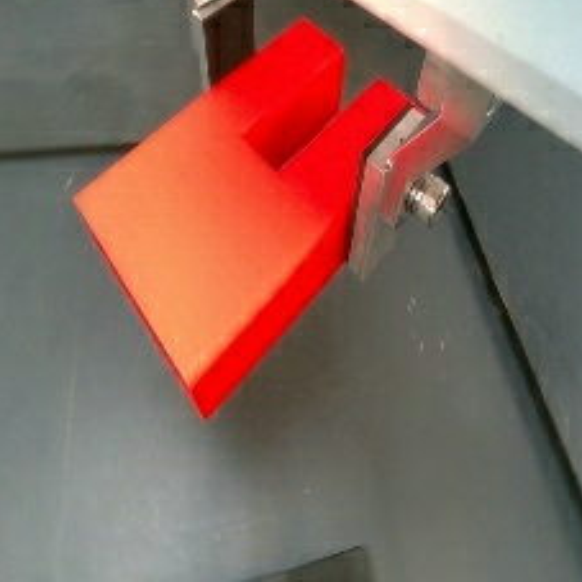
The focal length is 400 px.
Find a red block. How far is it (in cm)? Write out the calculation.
Pixel: (229, 221)
Edges: (139, 307), (403, 96)
Apparent span = √((403 - 139)² + (307 - 96)²) = 338 px
Physical span ≈ 10.4 cm
Depth = focal length × physical span / apparent span = 400 × 10.4 / 338 = 12.3 cm
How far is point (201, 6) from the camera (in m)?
0.14
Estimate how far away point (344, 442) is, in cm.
20.7
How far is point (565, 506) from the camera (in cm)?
20.0
